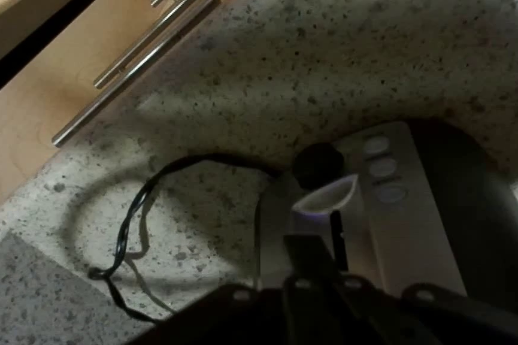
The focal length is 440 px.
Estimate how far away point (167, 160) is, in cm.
30.7
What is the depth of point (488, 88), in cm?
25.3
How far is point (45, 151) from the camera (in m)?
0.46
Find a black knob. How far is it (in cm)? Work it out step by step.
Location: (317, 163)
Edges: (294, 177), (341, 153)
Apparent size = sqrt((341 - 294)**2 + (177 - 153)**2) = 53 px
Physical size ~ 2.9 cm
Distance from the camera = focal length * physical size / apparent size = 440 * 2.9 / 53 = 24.1 cm
